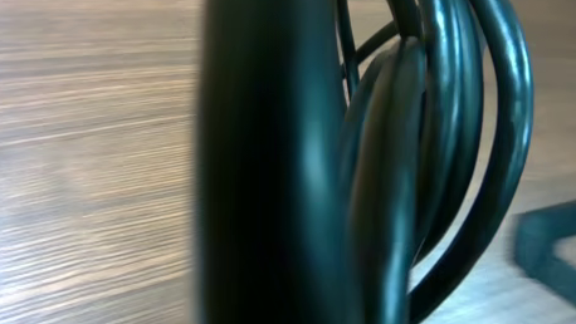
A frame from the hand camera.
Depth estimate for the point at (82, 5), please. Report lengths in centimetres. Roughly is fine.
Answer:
roughly 31 centimetres
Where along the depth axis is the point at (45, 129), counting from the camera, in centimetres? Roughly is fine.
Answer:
roughly 27 centimetres
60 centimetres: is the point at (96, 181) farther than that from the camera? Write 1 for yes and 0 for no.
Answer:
0
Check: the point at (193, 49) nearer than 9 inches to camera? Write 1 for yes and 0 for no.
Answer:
0
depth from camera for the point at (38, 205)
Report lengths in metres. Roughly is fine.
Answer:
roughly 0.25 metres
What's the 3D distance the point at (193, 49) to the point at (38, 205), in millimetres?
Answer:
roughly 152 millimetres
